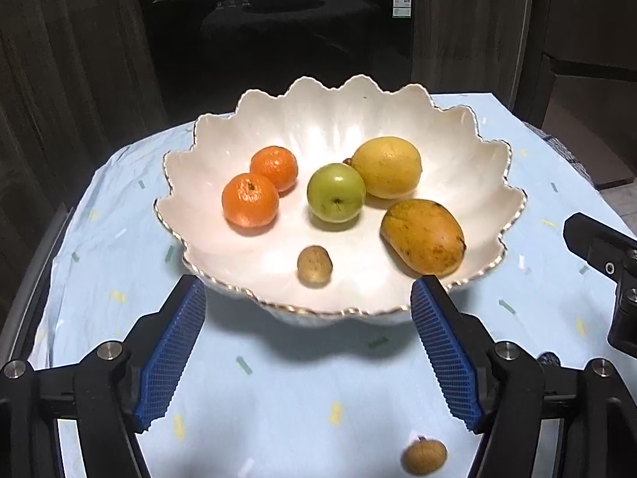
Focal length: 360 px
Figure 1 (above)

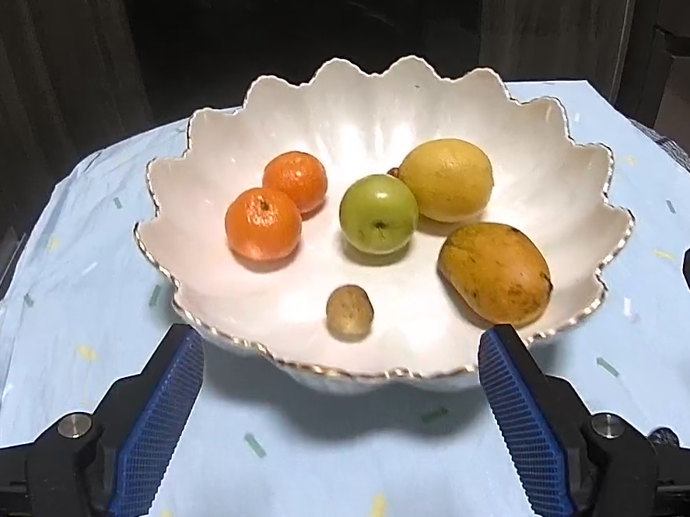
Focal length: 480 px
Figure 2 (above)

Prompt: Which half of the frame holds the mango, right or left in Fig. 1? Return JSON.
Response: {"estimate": "right"}

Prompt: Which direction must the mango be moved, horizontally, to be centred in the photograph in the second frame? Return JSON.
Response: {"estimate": "left"}

